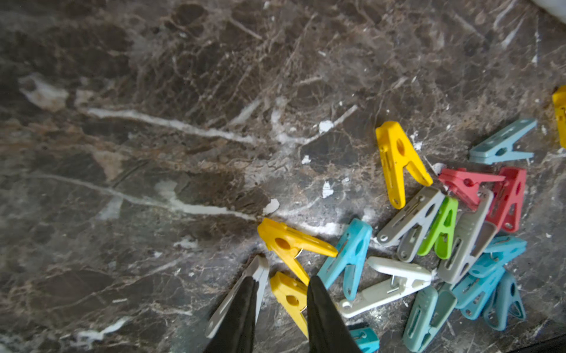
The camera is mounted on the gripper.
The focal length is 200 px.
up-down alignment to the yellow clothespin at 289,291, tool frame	32 mm down.
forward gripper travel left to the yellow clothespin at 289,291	20 mm.
